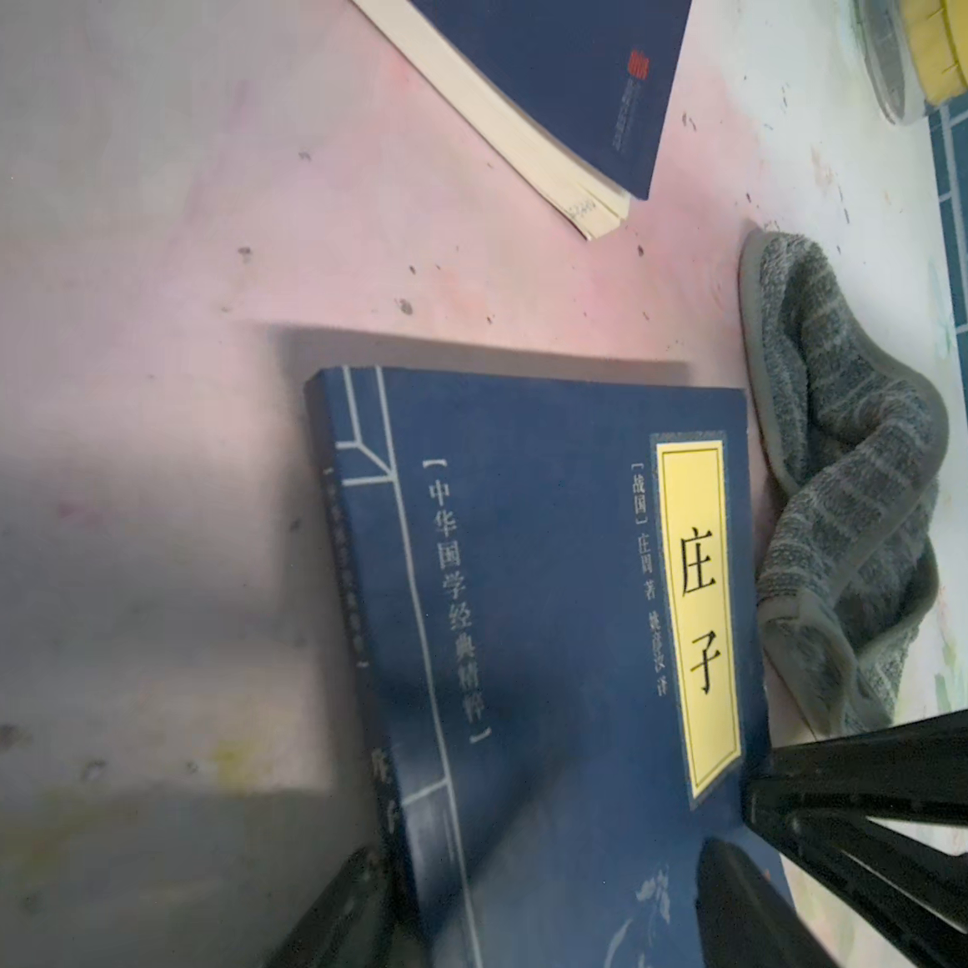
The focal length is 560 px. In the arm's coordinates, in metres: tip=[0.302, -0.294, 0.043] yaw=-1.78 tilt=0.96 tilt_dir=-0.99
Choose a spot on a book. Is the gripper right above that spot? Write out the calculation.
Book: at (557, 77)
Spot straight below the gripper: (507, 835)
Gap right in the picture: about 0.013 m
Gap up in the picture: about 0.157 m
Picture right, in the arm's axes = (cos(yaw), sin(yaw)) = (cos(-1.78), sin(-1.78)) = (-0.208, -0.978)
Picture up, in the arm's axes = (-sin(yaw), cos(yaw)) = (0.978, -0.208)
Move = gap right * picture right + gap up * picture up = 0.013 * (-0.208, -0.978) + 0.157 * (0.978, -0.208) = (0.151, -0.045) m
Target = tip + move = (0.302, -0.294) + (0.151, -0.045) = (0.453, -0.339) m
Distance to move = sqrt(0.151^2 + (-0.045)^2) = 0.158 m
Lined up (within 0.02 m)? 0.158 >= 0.02, so no
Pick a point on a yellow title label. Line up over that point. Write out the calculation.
Yellow title label: at (690, 463)
Spot straight below the gripper: (507, 835)
Gap right in the picture: about 0.061 m
Gap up in the picture: about 0.075 m
Picture right, in the arm's axes = (cos(yaw), sin(yaw)) = (cos(-1.78), sin(-1.78)) = (-0.208, -0.978)
Picture up, in the arm's axes = (-sin(yaw), cos(yaw)) = (0.978, -0.208)
Move = gap right * picture right + gap up * picture up = 0.061 * (-0.208, -0.978) + 0.075 * (0.978, -0.208) = (0.061, -0.075) m
Target = tip + move = (0.302, -0.294) + (0.061, -0.075) = (0.363, -0.369) m
Distance to move = sqrt(0.061^2 + (-0.075)^2) = 0.097 m
Lined up before the move (within 0.02 m)? 0.097 >= 0.02, so no
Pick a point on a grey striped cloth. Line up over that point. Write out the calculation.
Grey striped cloth: at (851, 414)
Spot straight below the gripper: (507, 835)
Gap right in the picture: about 0.164 m
Gap up in the picture: about 0.112 m
Picture right, in the arm's axes = (cos(yaw), sin(yaw)) = (cos(-1.78), sin(-1.78)) = (-0.208, -0.978)
Picture up, in the arm's axes = (-sin(yaw), cos(yaw)) = (0.978, -0.208)
Move = gap right * picture right + gap up * picture up = 0.164 * (-0.208, -0.978) + 0.112 * (0.978, -0.208) = (0.075, -0.184) m
Target = tip + move = (0.302, -0.294) + (0.075, -0.184) = (0.377, -0.478) m
Distance to move = sqrt(0.075^2 + (-0.184)^2) = 0.199 m
Lined up before the move (within 0.02 m)? 0.199 >= 0.02, so no
